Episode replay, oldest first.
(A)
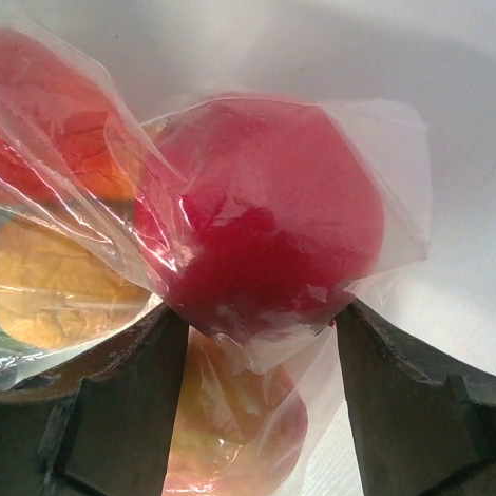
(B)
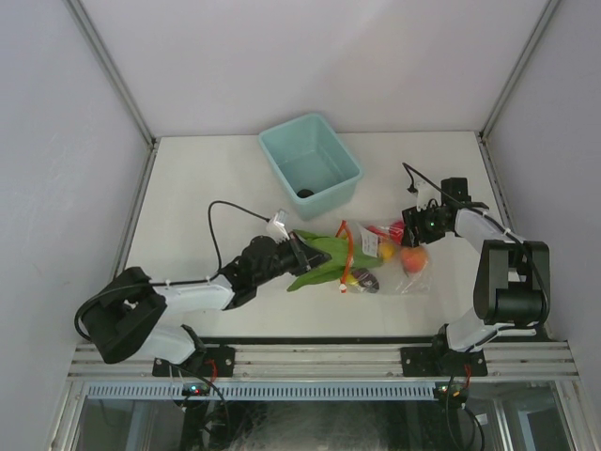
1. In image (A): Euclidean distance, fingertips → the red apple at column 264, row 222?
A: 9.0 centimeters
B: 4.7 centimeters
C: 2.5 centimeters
B
